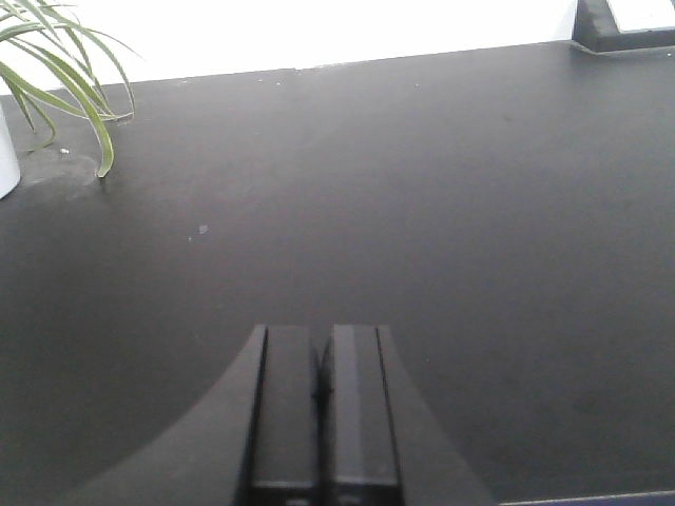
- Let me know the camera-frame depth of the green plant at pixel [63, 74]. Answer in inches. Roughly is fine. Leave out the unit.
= 22
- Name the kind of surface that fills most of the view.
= A dark, smooth tabletop
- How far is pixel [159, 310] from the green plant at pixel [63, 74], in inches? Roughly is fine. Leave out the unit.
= 14
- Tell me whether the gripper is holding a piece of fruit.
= No, the gripper isn't holding any fruit.
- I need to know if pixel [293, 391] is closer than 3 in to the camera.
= No.
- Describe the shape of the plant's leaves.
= The leaves are long, thin and arching.
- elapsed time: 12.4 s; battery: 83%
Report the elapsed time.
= The elapsed time is 12.4 s.
